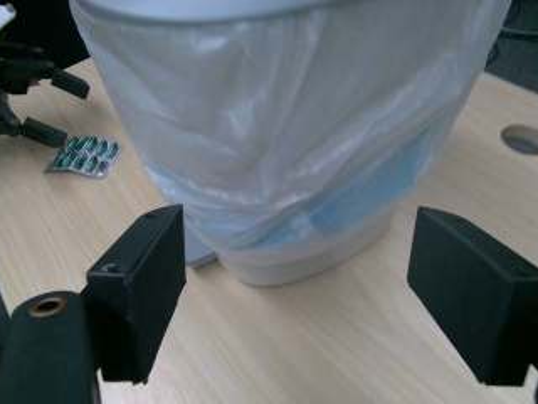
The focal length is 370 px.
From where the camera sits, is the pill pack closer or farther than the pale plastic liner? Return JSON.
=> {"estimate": "farther"}
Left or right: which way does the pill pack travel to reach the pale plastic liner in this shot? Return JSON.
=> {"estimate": "right"}
